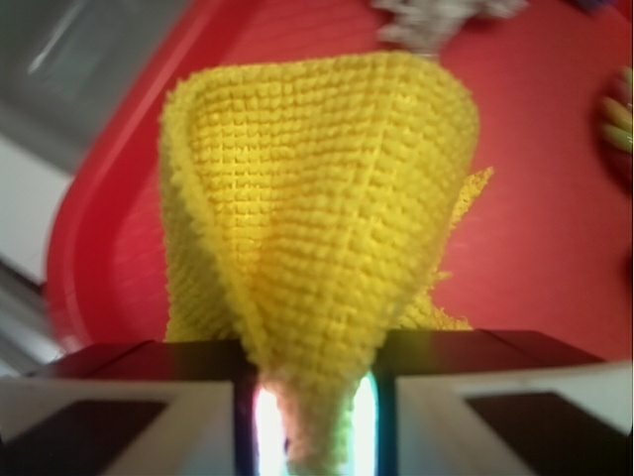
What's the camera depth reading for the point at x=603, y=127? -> 0.130 m
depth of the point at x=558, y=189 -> 0.130 m
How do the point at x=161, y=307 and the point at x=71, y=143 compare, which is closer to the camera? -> The point at x=161, y=307
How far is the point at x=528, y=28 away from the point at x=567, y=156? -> 0.063 m
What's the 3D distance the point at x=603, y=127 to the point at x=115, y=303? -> 0.219 m
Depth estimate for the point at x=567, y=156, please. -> 0.131 m
